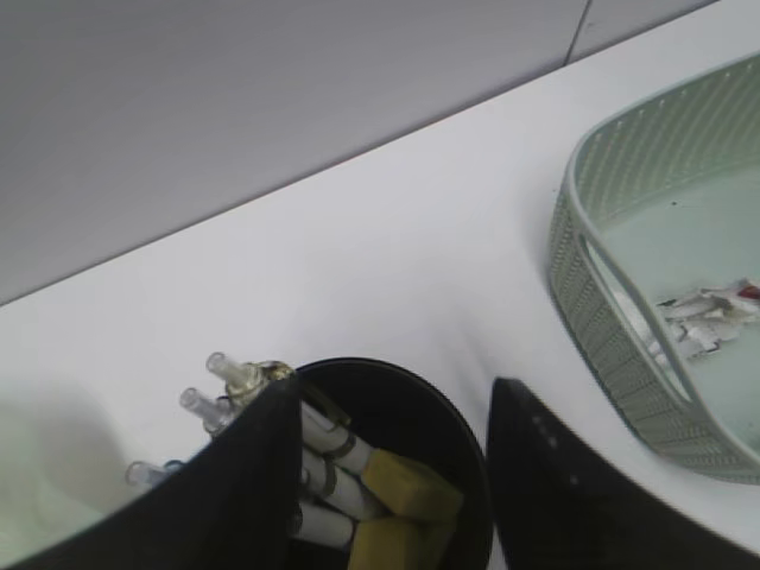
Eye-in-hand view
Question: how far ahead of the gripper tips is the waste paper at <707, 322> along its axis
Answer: Around 0.152 meters forward.

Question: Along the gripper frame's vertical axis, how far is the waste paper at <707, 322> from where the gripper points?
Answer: Move the gripper 0.055 meters down.

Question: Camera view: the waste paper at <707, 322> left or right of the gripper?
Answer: Right, judging by the image.

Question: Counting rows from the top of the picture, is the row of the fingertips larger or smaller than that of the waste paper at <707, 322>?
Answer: The row number is larger for the fingertips.

